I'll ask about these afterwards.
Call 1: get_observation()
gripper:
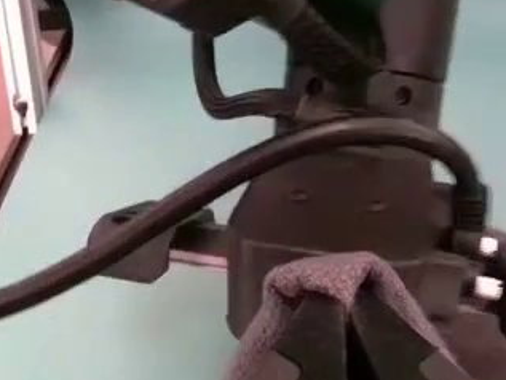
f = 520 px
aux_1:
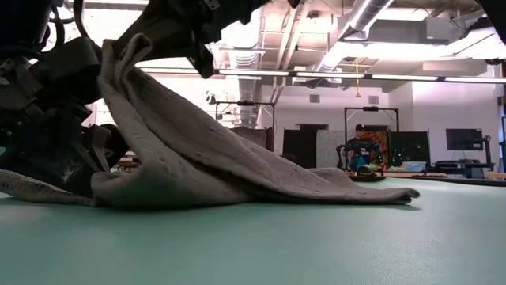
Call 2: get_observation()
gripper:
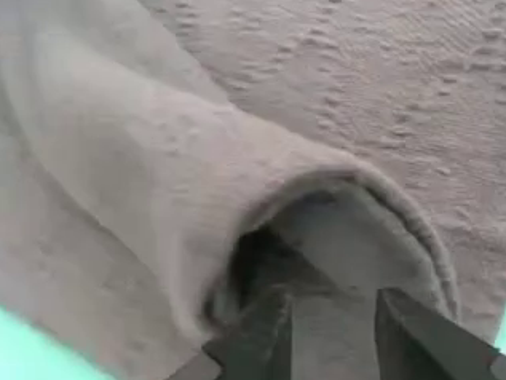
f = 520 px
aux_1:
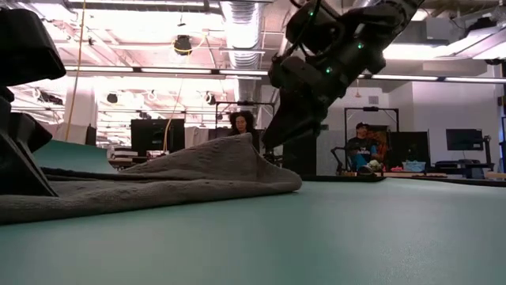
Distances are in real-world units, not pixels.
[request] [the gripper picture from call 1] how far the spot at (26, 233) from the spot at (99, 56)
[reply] About 14.8 centimeters.
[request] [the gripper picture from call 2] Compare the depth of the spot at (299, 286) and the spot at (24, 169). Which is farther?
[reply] Looks like the spot at (24, 169).
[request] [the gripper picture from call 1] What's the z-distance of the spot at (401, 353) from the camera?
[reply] Estimated at 7.2 centimeters.
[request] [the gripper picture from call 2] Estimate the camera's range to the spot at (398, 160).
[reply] 18.8 centimeters from the camera.
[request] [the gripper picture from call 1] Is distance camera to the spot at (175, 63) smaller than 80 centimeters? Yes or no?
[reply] Yes.
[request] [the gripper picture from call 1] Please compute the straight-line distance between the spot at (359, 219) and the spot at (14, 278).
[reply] ~23.3 centimeters
